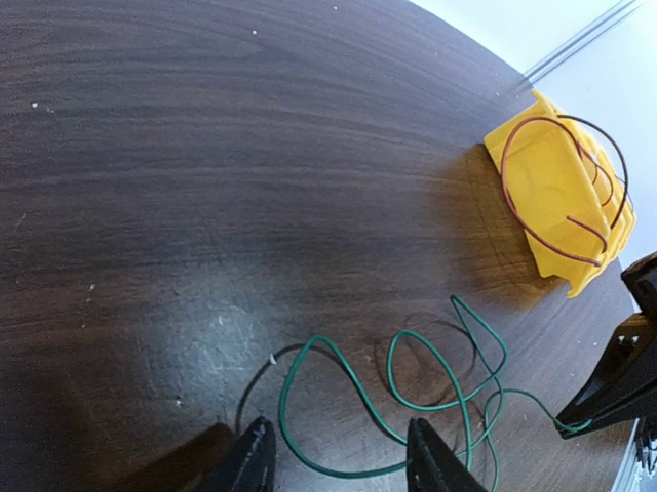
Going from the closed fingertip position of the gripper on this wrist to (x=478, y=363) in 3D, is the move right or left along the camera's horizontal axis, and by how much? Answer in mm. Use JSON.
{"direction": "right", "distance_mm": 83}

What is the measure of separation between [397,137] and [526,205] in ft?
0.47

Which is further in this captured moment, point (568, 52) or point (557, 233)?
point (568, 52)

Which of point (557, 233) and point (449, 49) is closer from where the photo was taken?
point (557, 233)

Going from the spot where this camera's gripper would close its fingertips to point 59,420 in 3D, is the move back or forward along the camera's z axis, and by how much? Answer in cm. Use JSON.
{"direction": "back", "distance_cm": 1.7}

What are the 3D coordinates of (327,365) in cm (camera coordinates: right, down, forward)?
(-0.4, 4.5, 13.7)

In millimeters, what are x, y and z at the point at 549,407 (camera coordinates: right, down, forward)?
(166, 118, 217)

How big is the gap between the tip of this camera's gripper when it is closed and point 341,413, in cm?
4.0

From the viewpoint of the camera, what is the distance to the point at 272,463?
91 mm

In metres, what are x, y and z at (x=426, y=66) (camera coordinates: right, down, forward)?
(0.093, -0.198, 0.314)

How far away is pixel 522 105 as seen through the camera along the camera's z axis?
0.49 metres

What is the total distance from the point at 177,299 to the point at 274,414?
0.06 m

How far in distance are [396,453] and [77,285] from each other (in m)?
0.15

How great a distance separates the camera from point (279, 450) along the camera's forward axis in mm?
112

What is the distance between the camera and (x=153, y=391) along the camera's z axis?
0.10m

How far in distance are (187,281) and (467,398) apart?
155 millimetres

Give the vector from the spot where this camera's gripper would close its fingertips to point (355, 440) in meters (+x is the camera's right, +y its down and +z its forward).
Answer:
(0.007, 0.024, 0.037)

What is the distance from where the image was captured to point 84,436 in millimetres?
79

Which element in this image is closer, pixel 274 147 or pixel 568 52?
pixel 274 147

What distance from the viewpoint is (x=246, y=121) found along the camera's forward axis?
0.16m

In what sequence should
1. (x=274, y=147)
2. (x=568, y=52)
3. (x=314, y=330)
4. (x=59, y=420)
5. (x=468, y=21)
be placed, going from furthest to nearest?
(x=568, y=52)
(x=468, y=21)
(x=274, y=147)
(x=314, y=330)
(x=59, y=420)

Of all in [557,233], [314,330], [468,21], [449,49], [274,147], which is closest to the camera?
[314,330]

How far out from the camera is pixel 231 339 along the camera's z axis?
120 millimetres

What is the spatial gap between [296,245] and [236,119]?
2.81 inches

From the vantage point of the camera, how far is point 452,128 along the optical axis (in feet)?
0.92

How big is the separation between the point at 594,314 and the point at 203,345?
0.43 metres

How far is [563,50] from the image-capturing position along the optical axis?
1.936 ft
